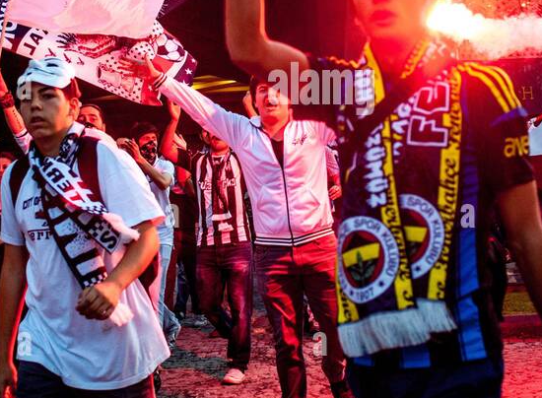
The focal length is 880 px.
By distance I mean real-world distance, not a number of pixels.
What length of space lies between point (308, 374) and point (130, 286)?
13.5 ft

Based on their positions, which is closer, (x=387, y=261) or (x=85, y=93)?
(x=387, y=261)

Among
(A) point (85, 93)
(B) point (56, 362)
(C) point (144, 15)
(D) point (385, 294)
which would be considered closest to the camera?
(D) point (385, 294)

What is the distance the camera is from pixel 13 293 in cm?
384

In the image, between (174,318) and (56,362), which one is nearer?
(56,362)

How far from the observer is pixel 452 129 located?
2423mm

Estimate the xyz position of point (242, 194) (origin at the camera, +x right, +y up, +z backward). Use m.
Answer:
(-0.24, 0.05, -7.94)

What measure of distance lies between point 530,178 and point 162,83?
3074 mm

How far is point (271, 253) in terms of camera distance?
585 centimetres

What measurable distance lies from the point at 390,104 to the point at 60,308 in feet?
5.55

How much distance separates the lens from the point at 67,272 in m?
3.54

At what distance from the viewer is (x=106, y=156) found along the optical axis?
3648mm

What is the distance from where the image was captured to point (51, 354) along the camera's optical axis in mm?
3460

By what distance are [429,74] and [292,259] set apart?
3.40 metres

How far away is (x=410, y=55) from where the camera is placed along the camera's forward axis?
2.52 metres

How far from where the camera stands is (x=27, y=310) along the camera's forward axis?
3.68 metres

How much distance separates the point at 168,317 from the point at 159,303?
824 millimetres

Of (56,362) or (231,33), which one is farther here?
(56,362)

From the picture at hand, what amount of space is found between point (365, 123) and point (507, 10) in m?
22.6

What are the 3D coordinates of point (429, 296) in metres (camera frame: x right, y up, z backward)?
(0.43, -0.26, -2.38)

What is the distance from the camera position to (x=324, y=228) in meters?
5.81

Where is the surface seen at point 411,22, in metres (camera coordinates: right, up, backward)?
(0.41, 0.52, -2.54)

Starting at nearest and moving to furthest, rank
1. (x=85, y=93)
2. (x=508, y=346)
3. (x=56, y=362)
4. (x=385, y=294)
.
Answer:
(x=385, y=294) < (x=56, y=362) < (x=508, y=346) < (x=85, y=93)
